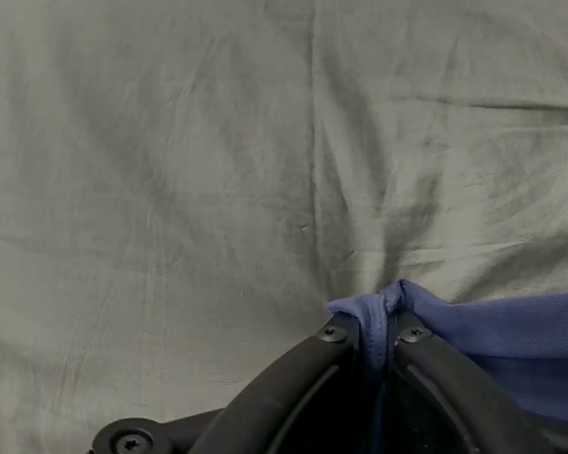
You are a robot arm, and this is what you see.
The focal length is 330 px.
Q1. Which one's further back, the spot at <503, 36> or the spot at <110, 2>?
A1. The spot at <110, 2>.

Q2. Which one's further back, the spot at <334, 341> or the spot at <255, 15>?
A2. The spot at <255, 15>.

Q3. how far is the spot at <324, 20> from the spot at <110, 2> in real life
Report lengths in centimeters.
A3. 12.7 centimeters.

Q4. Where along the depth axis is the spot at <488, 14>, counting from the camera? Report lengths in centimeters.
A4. 10.2 centimeters.

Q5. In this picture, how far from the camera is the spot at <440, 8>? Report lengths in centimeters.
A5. 10.8 centimeters.

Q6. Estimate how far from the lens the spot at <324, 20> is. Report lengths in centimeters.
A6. 12.1 centimeters.

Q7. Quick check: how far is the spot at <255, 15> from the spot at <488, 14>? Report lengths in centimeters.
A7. 10.6 centimeters.

